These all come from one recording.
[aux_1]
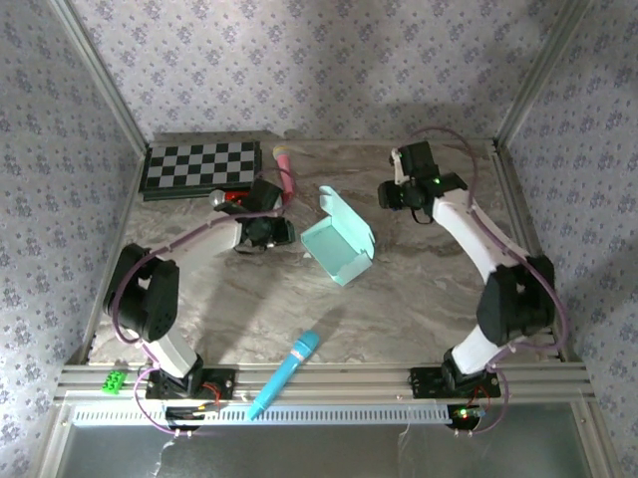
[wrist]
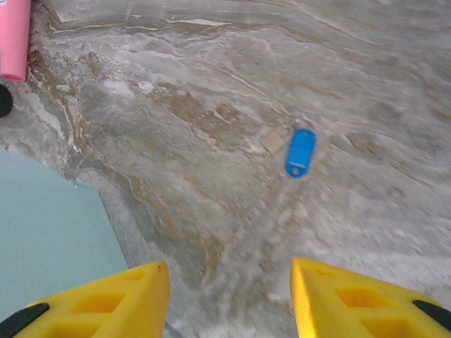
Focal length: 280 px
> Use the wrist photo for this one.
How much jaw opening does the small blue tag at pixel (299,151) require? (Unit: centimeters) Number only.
2.4
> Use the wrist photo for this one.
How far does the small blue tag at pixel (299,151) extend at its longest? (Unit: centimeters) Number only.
4.9
